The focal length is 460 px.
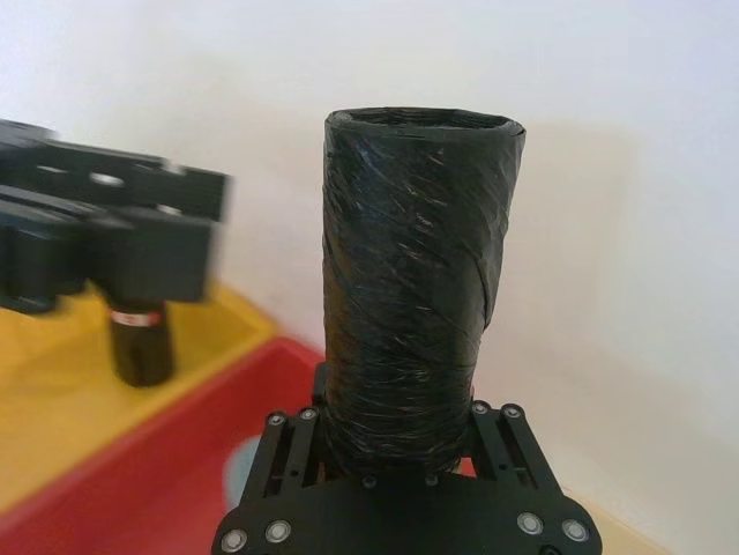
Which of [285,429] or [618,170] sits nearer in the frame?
[285,429]

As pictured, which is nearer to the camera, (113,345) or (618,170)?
(618,170)

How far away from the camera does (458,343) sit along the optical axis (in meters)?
0.113

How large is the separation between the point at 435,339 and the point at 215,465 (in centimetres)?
27.1

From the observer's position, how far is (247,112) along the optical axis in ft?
1.017

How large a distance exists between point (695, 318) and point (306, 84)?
0.243 metres

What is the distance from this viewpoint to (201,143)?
344 mm

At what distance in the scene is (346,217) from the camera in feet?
0.333

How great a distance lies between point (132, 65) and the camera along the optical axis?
35.5 cm

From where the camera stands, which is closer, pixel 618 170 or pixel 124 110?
pixel 618 170

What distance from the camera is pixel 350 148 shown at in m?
0.094

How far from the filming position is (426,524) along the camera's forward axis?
104 mm

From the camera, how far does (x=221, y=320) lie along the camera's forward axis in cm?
37.0

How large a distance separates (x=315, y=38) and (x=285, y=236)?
13.2 centimetres

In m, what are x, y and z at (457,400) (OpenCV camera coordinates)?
(0.023, 0.033, 0.123)

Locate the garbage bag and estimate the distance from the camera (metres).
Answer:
[416,266], 0.100 metres

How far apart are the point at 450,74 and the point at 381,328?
16.9cm

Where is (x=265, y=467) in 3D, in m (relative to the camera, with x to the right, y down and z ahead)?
(-0.031, 0.056, 0.132)
